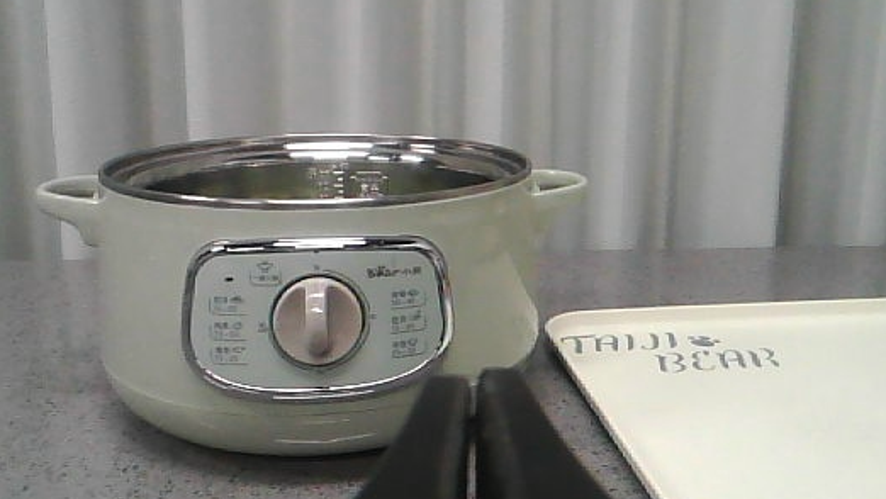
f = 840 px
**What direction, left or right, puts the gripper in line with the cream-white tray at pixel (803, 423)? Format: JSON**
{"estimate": "right"}

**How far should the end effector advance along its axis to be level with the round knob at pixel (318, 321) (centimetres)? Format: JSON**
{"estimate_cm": 21.4}

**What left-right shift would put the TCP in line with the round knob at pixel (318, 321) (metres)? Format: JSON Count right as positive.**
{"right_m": -0.059}

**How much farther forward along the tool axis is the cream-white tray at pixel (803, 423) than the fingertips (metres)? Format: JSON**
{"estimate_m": 0.273}

